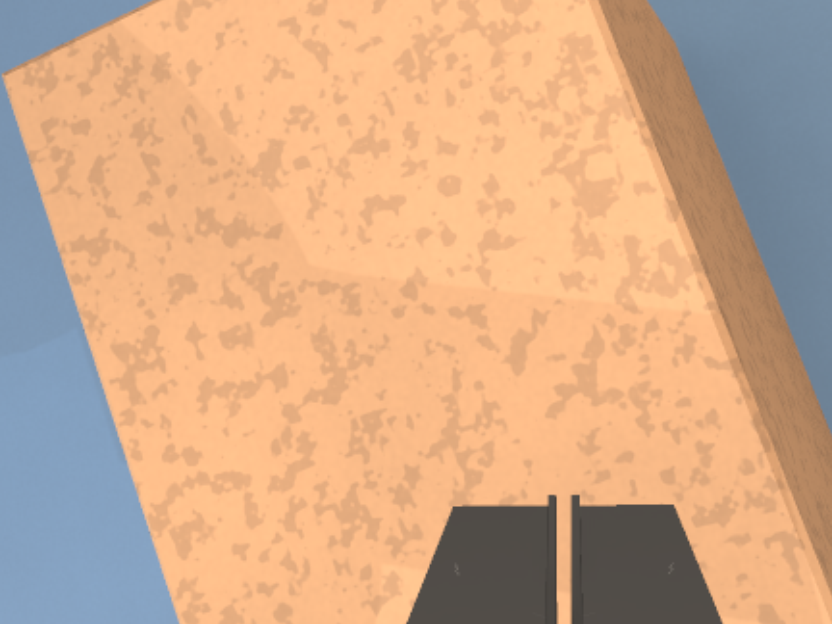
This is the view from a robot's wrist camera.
- Lateral shift needed to align the end effector with the box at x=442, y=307? Use a full sentence.
- The left/right displacement of the box relative to the tool tip is 1.1 cm to the left.
- Moving forward 6 cm along where it's aimed, does the hand stay short of the box?
- No.
- Measure the gap from the fingertips to the spot at x=690, y=249. Use a full sentence.
- From the fingertips, the distance to the spot at x=690, y=249 comes to 3.6 cm.
- The spot at x=555, y=62 — how much sideways and how much up or down to line up? Use a full sentence.
- To aim the arm at the spot at x=555, y=62, jog it 0.1 cm to the left and 2.5 cm up.
- How much further along its pointing direction must the tool tip go to reach the level of the spot at x=555, y=62? Use a full sentence.
- The forward distance from the fingertips along the tool axis to the spot at x=555, y=62 is 4.3 cm.
